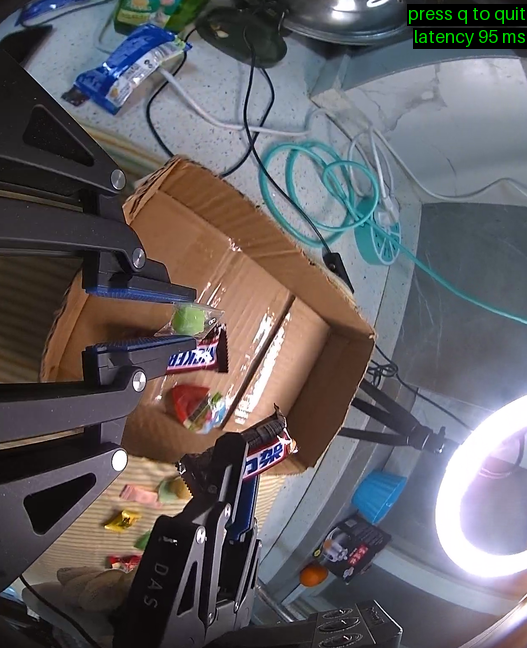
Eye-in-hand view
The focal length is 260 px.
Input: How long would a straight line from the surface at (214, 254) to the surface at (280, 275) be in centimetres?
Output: approx 6.3 cm
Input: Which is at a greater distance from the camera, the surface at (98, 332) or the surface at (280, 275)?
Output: I think the surface at (280, 275).
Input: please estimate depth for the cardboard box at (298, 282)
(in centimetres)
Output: I'd say 22.7 cm.
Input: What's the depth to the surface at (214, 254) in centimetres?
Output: It's roughly 19.9 cm from the lens.
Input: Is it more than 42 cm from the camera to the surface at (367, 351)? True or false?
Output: false
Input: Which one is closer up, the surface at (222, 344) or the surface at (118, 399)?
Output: Closer: the surface at (118, 399)
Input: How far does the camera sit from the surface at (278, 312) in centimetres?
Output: It's about 24.9 cm away.
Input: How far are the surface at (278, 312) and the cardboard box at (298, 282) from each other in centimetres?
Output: Just about 3.8 cm.
